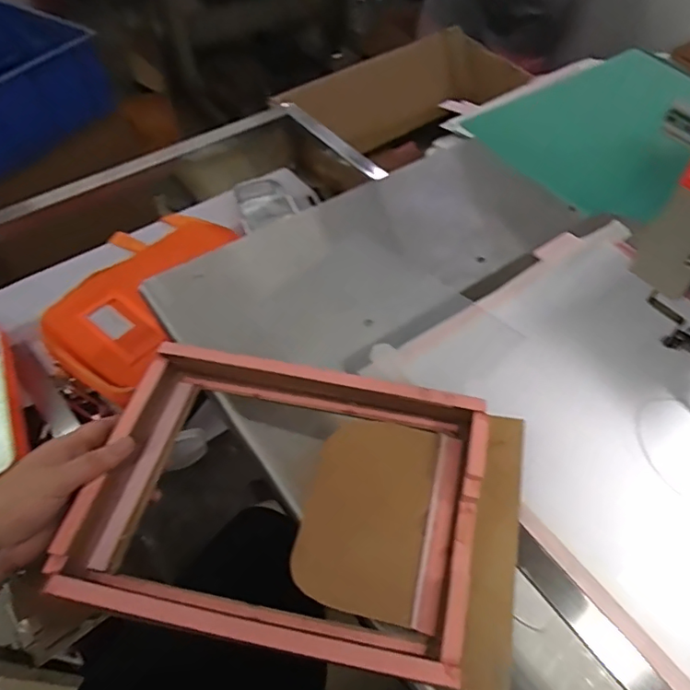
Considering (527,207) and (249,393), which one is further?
(527,207)

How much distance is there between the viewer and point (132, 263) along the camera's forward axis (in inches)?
31.96

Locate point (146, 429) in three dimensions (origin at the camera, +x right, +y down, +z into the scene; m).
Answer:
(-0.162, 0.072, 0.449)

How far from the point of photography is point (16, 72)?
4.218 feet

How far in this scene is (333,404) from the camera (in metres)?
0.446

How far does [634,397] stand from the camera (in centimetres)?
44.0

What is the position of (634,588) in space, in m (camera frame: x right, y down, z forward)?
(0.215, 0.180, 0.360)

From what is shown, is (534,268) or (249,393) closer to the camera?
(249,393)

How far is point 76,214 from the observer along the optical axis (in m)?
0.862

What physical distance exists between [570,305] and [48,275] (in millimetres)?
822

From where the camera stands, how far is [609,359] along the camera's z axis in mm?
462

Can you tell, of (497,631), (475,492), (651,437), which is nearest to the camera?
(497,631)

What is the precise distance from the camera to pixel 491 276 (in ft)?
1.772

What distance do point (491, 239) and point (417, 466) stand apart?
291 millimetres

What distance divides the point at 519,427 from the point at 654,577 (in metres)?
0.147

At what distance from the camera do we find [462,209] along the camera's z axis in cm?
60.9

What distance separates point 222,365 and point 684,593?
1.313 ft

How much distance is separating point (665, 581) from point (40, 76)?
62.10 inches

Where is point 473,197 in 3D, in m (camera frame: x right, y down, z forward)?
(0.154, -0.172, 0.620)

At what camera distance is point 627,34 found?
1355 millimetres

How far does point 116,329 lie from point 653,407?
2.067 ft

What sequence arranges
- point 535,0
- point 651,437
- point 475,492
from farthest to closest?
point 535,0 > point 651,437 > point 475,492

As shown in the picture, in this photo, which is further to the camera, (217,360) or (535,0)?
(535,0)
